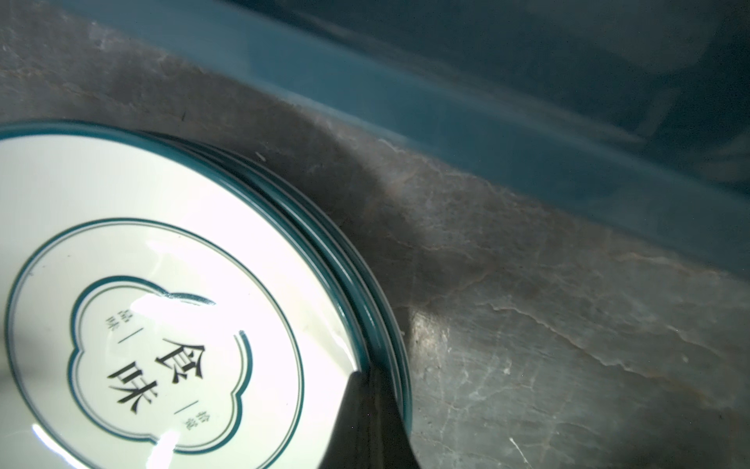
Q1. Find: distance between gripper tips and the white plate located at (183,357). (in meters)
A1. 0.084 metres

